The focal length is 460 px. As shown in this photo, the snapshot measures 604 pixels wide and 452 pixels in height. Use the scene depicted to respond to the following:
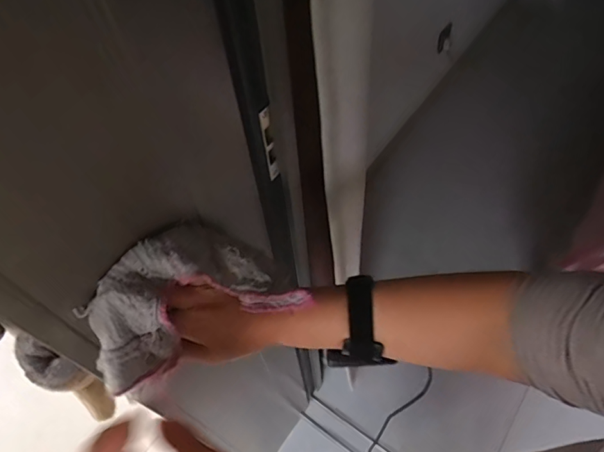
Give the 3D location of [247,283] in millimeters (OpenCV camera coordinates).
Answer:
(-47, 50, 395)

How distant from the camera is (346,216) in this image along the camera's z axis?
0.67m

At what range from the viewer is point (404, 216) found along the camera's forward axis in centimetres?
150.6

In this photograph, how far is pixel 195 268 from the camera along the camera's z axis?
13.76 inches

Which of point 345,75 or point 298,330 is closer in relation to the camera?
point 298,330

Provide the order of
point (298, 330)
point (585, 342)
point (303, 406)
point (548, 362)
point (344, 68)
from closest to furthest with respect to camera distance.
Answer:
point (585, 342) < point (548, 362) < point (298, 330) < point (344, 68) < point (303, 406)

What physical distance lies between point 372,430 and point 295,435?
219mm

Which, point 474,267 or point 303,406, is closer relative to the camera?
point 303,406

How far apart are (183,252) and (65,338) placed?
0.340ft

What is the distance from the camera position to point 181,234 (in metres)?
0.37

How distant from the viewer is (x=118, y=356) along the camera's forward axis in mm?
342

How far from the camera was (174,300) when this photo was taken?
1.268ft

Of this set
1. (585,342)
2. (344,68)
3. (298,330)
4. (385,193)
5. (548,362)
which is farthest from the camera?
(385,193)

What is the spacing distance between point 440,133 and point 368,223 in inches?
16.38

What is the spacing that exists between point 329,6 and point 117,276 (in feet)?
0.94

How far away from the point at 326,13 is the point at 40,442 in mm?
1459

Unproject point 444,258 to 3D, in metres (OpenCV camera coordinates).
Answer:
(0.496, 0.113, 1.591)

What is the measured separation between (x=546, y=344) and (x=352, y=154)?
13.21 inches

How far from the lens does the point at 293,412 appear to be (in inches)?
51.19

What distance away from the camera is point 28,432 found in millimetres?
1316

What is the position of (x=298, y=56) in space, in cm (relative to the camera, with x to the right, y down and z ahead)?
(-0.3, -15.3, 40.8)

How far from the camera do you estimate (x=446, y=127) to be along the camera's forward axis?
1.29m
